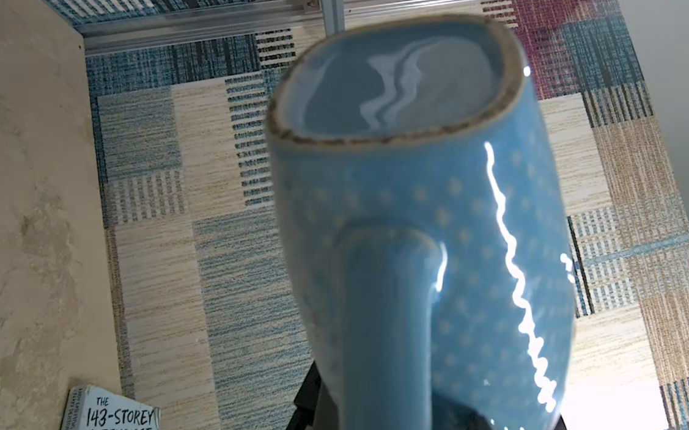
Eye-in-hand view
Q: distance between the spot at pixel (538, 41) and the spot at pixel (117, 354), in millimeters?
Roughly 845 mm.
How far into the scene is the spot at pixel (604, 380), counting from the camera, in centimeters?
Estimated at 62.5 cm.
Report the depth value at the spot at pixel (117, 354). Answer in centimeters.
Depth: 68.5 cm.
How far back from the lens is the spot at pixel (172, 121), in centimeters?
The depth is 72.1 cm.
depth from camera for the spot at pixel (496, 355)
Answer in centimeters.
I'd say 7.7 cm.
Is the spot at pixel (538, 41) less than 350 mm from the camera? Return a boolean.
false
